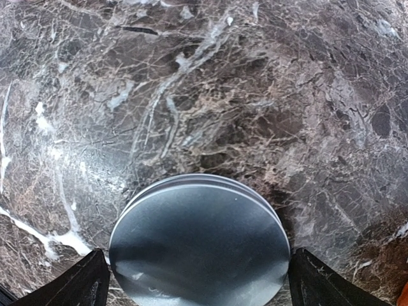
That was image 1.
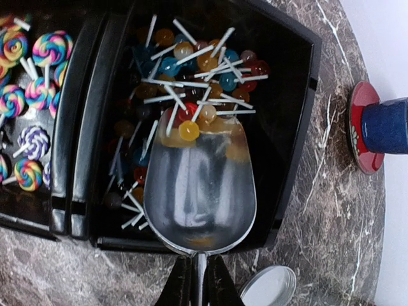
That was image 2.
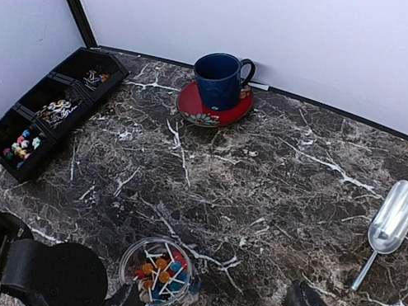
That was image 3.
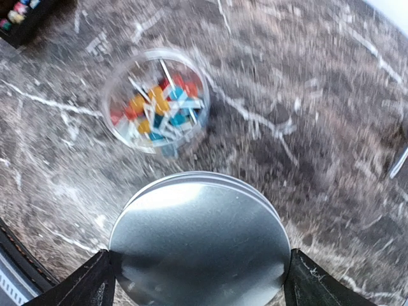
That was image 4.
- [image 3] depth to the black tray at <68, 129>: 570 mm
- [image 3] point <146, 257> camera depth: 389 mm
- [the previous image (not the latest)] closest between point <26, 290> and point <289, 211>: point <26, 290>
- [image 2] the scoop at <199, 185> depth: 131 mm
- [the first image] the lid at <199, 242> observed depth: 84 mm
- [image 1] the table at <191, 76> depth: 87 mm
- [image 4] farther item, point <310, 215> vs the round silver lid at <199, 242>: point <310, 215>
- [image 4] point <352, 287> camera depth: 216 mm
